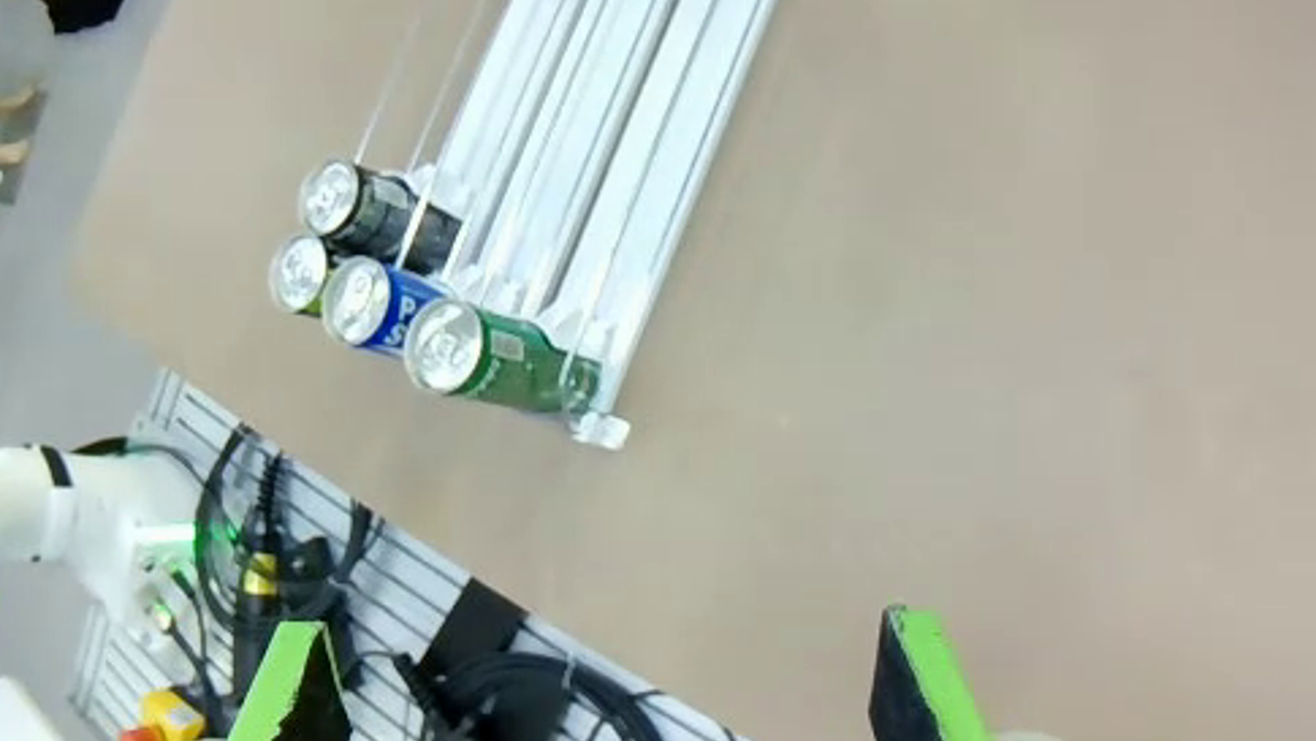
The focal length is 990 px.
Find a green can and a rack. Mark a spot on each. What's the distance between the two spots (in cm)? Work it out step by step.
Green can: at (473, 354), depth ≈ 51.0 cm
Rack: at (568, 164), depth ≈ 66.9 cm
Offset in the image plane ≈ 13.1 cm
Depth offset = 66.9 - 51.0 = 15.9 cm
Total distance = sqrt(offset in the image plane^2 + depth offset^2) = sqrt(13.1^2 + 15.9^2) = 20.6 cm
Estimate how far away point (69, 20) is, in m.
2.739
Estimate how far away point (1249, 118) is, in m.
0.474
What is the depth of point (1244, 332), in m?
0.460
